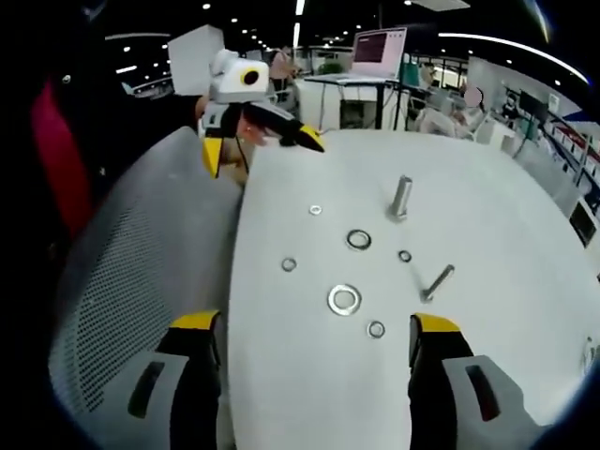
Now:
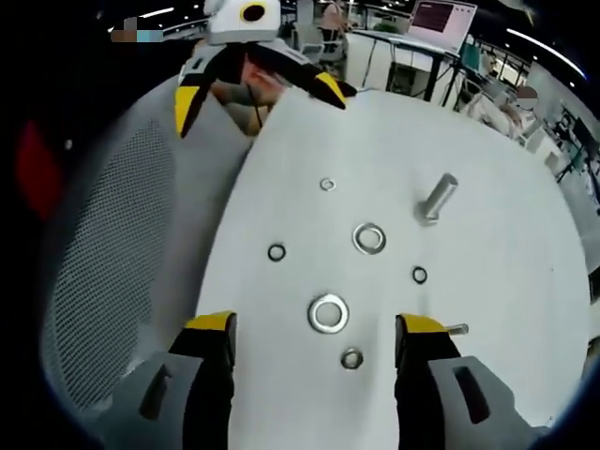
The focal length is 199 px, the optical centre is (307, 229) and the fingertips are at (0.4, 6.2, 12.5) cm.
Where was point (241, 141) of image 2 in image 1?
[235, 188]
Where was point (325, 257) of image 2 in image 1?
[328, 260]
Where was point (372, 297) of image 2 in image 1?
[374, 281]
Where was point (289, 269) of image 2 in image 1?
[301, 275]
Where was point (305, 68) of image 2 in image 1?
[291, 123]
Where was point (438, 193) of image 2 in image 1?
[400, 193]
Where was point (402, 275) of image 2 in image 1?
[391, 259]
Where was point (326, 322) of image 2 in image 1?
[344, 306]
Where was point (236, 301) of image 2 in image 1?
[263, 307]
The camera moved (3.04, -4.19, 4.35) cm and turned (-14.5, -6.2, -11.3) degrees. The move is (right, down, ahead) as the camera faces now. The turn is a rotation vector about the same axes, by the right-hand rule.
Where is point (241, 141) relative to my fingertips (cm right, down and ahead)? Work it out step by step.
Same point in image 1: (235, 188)
Lens distortion: too large to triangulate
Depth ~ 26.1 cm
Right of the camera ~ -9.7 cm
Down from the camera ~ -13.0 cm
From the fingertips = (right, down, depth) - fingertips = (-9.7, -13.0, 26.1) - (0.4, 6.2, 12.5) = (-10.1, -19.2, 13.6) cm
Is that point where the fingertips would close? no
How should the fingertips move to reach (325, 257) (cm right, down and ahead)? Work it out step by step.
Same point in image 1: (328, 260)
Lens distortion: small
With the camera's turn undone = (328, 260) rotated by (14.5, 6.2, 11.3) degrees = (348, 215)
Disparity in y = 215 - 257 = -42 px
Pixels from centre = 215 - 229 = -14 px
Depth = (focal length * move down - pixels from centre * move ahead) / disparity = (199 * (-4.19) - (-14) * 4.35) / (-42) = (-833.81 - (-60.9)) / (-42) = -772.91 / (-42) = 18.4 cm
Right of the camera = (x - centre x) * depth / focal length = (325 - 307) * 18.4 / 199 = 1.7 cm
Down from the camera = (y - centre y) * depth / focal length = (257 - 229) * 18.4 / 199 = 2.6 cm
From the fingertips = (right, down, depth) - fingertips = (1.7, 2.6, 18.4) - (0.4, 6.2, 12.5) = (1.3, -3.6, 5.9) cm
Is that point where the fingertips would close? no
